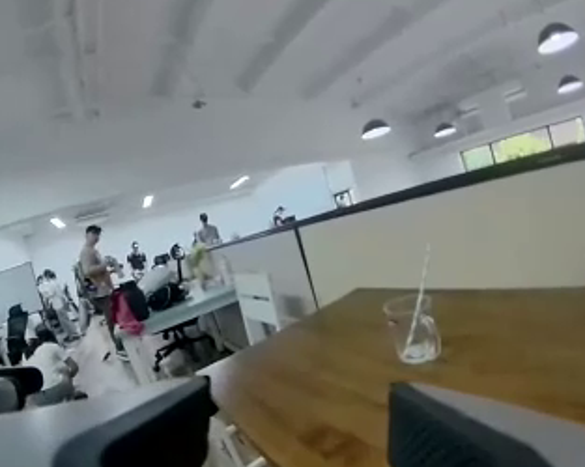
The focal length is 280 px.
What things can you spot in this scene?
Glass, straw, tables, chairs, partition, people, hanging lamps, windows, gripper jaws
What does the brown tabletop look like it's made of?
It appears to be made of wood.
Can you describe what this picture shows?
A tilted view of a bright, open office-like room with a glass holding a straw on a brown table, a low partition behind it, and several people in the background.
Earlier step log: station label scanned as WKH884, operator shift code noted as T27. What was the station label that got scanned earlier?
The scanned station label was WKH884.
Can you measure the cup at <417, 333> to the point at <98, 122>? Report lengths in meters. Roughly is fine. Digits only.
4.8
